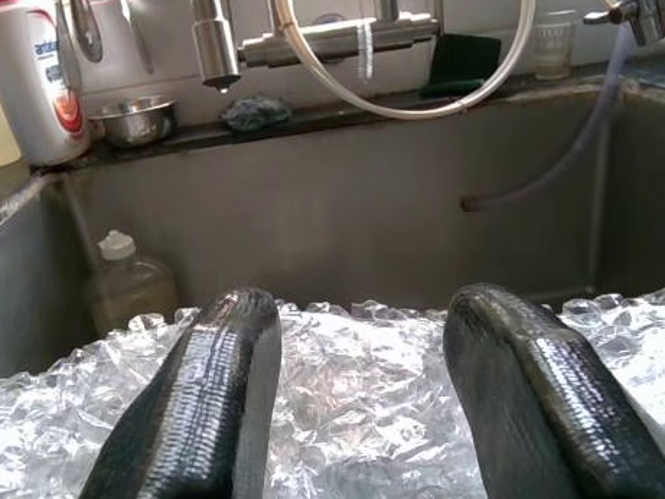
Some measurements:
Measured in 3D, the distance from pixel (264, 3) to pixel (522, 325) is 52 centimeters.
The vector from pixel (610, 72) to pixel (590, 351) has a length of 54 centimeters.
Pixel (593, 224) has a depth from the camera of 60 centimeters.
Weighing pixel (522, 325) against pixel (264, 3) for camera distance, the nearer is pixel (522, 325).
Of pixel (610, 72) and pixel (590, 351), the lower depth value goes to pixel (590, 351).
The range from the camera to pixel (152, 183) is 55 centimeters.
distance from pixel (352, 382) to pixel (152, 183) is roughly 46 centimeters
